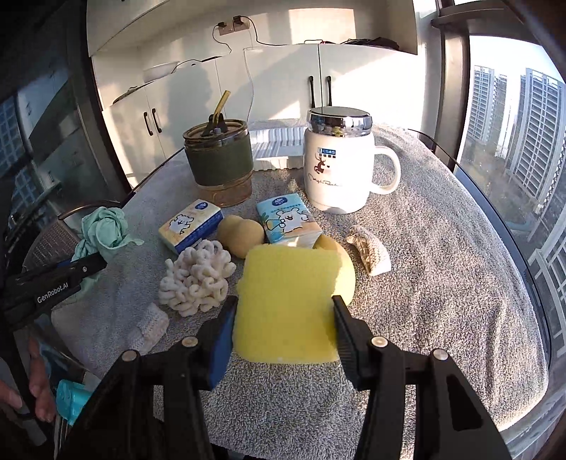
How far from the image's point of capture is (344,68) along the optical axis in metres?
0.543

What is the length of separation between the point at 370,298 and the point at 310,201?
0.498 ft

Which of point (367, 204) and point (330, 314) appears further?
point (367, 204)

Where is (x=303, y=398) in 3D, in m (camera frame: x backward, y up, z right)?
(-0.127, -0.108, 0.014)

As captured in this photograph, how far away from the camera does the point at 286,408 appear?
0.402ft

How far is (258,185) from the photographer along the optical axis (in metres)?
0.330

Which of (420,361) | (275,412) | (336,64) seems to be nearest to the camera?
(420,361)

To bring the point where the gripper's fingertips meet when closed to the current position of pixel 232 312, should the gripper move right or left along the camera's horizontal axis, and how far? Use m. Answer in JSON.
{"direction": "left", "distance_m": 0.027}

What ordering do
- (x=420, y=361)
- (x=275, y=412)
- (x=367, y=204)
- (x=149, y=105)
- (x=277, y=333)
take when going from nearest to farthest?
(x=420, y=361)
(x=277, y=333)
(x=275, y=412)
(x=367, y=204)
(x=149, y=105)

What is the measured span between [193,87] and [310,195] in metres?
0.797

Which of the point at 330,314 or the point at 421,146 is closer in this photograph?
the point at 330,314

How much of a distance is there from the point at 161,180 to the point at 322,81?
2.036 feet

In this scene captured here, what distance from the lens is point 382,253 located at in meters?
0.186

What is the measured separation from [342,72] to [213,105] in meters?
0.509

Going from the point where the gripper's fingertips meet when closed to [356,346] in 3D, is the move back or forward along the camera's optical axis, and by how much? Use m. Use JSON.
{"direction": "back", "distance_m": 0.055}

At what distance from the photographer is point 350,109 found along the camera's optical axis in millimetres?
212

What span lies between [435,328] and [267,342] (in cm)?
14.8

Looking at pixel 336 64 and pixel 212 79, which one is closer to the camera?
pixel 336 64

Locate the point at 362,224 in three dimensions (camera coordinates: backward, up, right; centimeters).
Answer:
(-24.5, 2.5, 9.3)

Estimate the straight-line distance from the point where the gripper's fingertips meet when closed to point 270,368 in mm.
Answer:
60

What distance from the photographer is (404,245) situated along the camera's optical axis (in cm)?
21.6

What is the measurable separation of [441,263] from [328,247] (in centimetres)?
14.2

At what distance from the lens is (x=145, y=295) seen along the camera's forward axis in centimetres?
20.1

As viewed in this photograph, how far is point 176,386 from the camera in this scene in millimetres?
53

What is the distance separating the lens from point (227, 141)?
0.228 metres

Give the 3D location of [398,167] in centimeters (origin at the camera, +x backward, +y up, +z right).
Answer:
(-21.5, 9.0, 13.3)

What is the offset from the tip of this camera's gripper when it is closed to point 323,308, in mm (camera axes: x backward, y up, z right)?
(25, 5, 19)
